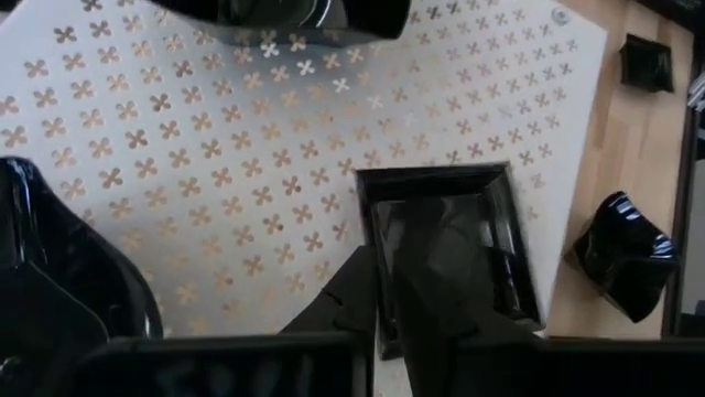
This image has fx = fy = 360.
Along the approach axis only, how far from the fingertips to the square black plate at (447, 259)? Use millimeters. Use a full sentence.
Measured along the approach axis, the fingertips are short of the square black plate at (447, 259) by 21 millimeters.

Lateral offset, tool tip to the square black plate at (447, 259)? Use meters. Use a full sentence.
Lining my fingers up with the square black plate at (447, 259) takes a sideways move of 0.024 meters right.

